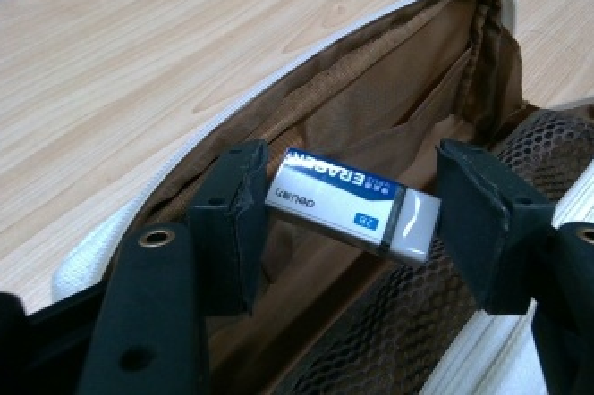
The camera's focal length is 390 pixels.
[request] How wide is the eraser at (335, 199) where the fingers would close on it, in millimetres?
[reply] 17
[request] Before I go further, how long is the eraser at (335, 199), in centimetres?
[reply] 4.0
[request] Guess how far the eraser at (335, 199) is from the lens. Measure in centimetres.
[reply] 9.0
